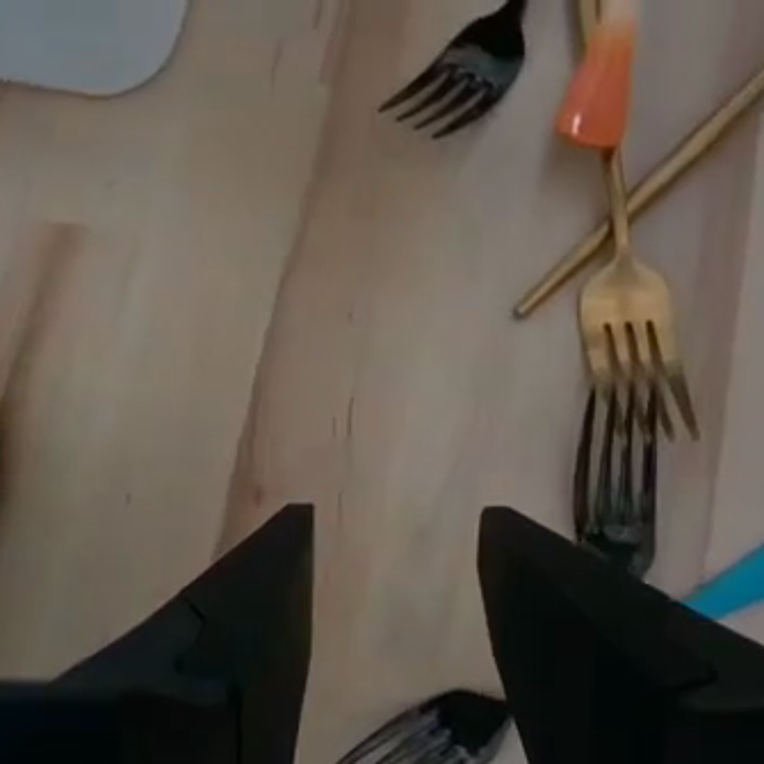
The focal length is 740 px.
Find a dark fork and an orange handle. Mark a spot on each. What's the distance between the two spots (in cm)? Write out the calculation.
Dark fork: pixel (468, 76), depth ≈ 24.1 cm
Orange handle: pixel (596, 101), depth ≈ 22.1 cm
Difference in the image plane ≈ 3.9 cm
Depth difference = 24.1 − 22.1 = 2.0 cm
Distance = √(difference in the image plane² + depth difference²) = √(3.9² + 2.0²) = 4.4 cm
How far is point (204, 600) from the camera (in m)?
0.074
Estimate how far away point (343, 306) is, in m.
0.231
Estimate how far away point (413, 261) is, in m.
0.233
